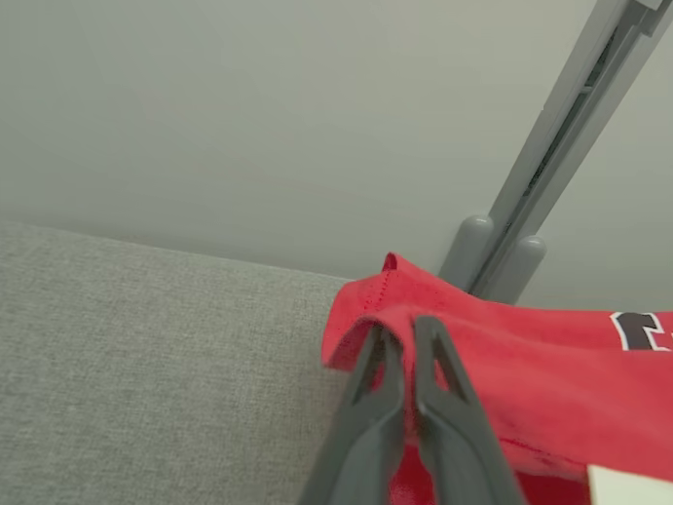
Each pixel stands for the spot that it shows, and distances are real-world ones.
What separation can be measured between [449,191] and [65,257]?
400mm

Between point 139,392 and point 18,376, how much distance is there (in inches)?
1.53

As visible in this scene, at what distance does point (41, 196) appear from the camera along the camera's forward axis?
0.56 metres

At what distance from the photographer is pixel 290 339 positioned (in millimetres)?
214

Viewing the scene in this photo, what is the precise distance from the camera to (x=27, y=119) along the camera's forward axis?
1.666ft

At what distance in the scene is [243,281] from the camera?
24.3 cm

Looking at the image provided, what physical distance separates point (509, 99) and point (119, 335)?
411mm

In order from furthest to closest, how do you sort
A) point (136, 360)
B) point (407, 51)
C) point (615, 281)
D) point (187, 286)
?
point (615, 281)
point (407, 51)
point (187, 286)
point (136, 360)

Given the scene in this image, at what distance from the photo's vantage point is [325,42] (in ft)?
1.45

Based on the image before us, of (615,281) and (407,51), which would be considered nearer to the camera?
(407,51)

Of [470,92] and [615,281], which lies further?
[615,281]

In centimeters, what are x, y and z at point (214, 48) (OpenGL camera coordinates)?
(-10.3, 17.8, -45.4)

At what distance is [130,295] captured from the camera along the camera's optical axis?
22.0 centimetres

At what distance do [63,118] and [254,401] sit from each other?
431mm

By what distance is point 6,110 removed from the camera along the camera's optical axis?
503mm

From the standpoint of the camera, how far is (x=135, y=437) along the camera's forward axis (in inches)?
6.50

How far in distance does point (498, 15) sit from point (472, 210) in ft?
0.69

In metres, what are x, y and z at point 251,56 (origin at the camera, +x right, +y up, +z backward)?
(-0.072, 0.174, -0.456)

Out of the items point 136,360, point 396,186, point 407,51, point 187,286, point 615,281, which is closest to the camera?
point 136,360

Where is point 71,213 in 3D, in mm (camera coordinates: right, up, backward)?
(-286, 42, -578)

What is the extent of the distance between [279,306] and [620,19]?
40.0 cm

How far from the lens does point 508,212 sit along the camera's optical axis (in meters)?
0.54

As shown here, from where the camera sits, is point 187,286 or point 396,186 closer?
point 187,286
